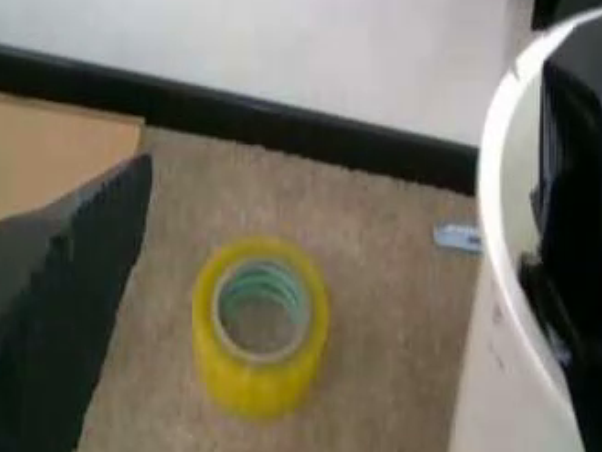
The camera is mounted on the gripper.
- the yellow tape roll measured width: 115 millimeters.
- the yellow tape roll depth from viewpoint: 498 millimeters.
